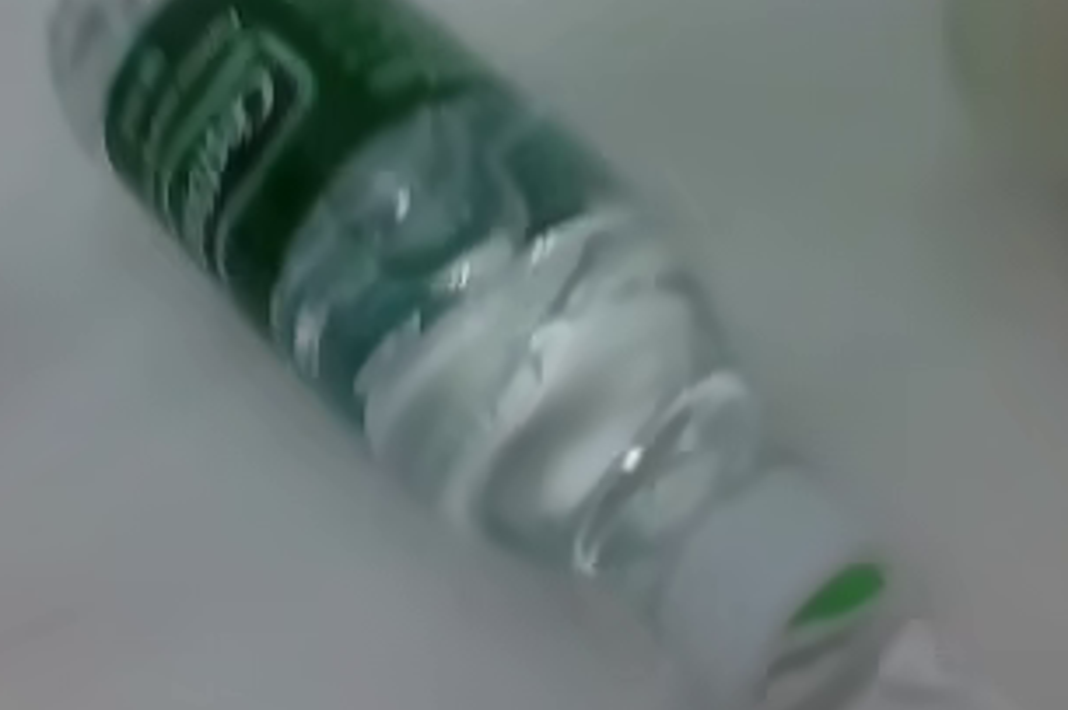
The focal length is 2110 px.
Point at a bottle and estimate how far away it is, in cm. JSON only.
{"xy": [428, 250], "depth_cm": 32.1}
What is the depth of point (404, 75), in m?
0.34
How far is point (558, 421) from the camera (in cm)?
30.8
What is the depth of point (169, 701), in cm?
34.7
